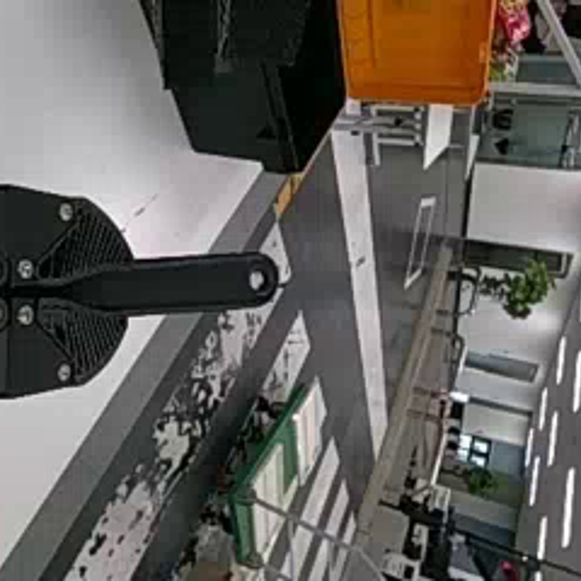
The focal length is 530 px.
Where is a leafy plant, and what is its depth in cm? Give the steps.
Position in the image: (521, 289)
Edges: (502, 302), (537, 262)
Span in the image = √((537 - 502)² + (302 - 262)²) = 53 px
Actual span ≈ 84.4 cm
Distance from the camera = focal length × actual span / span in the image = 530 × 84.4 / 53 = 844.0 cm
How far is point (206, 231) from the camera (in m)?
0.713
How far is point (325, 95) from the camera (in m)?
0.684
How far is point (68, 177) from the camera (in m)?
0.483
